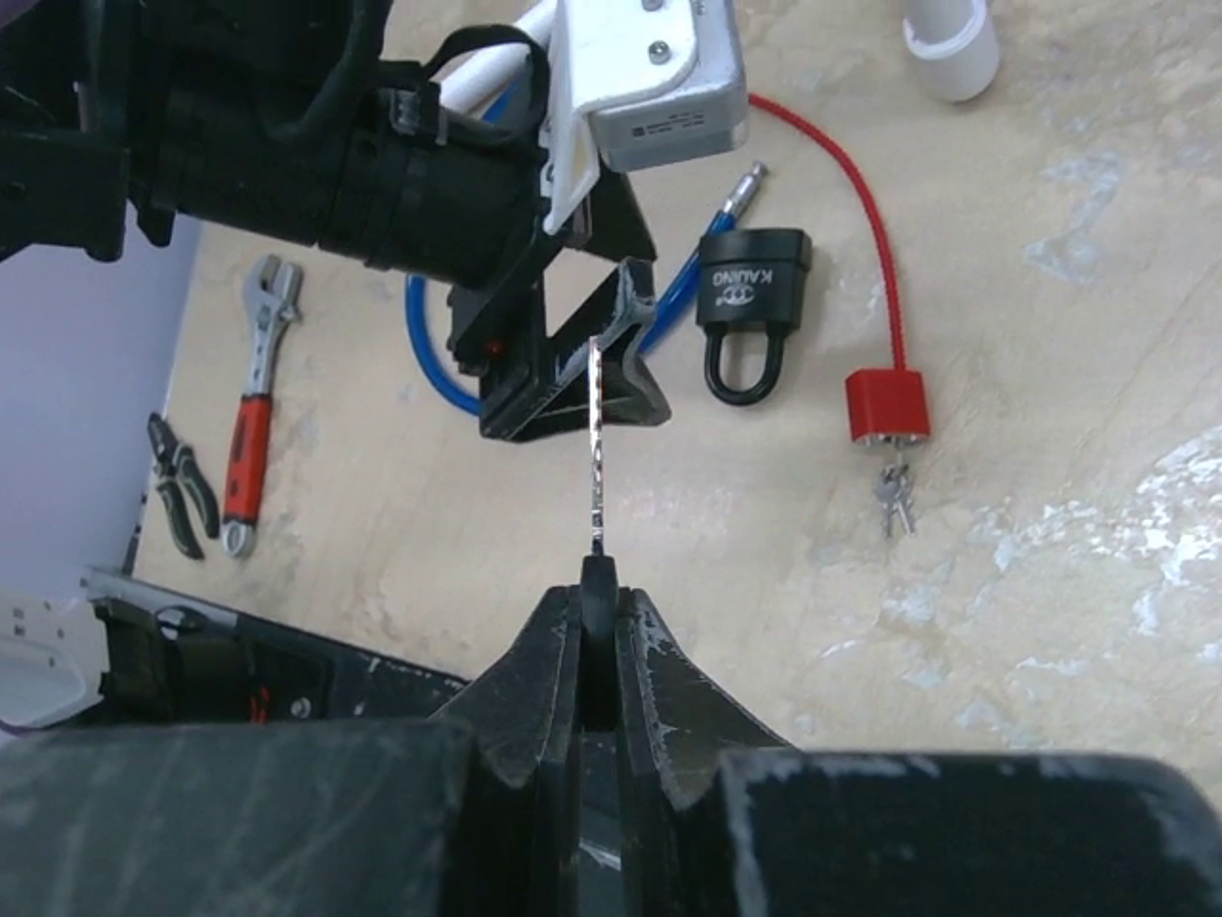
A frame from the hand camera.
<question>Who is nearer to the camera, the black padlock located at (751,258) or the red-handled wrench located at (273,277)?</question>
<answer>Pretty sure it's the black padlock.</answer>
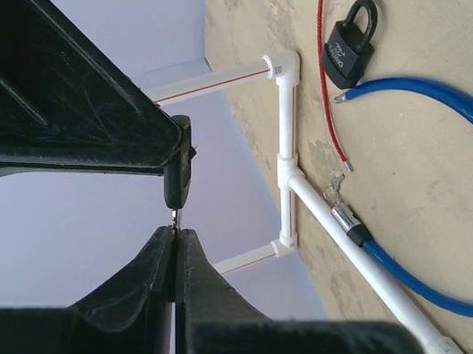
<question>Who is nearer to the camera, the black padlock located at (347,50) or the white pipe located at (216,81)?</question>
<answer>Pretty sure it's the black padlock.</answer>
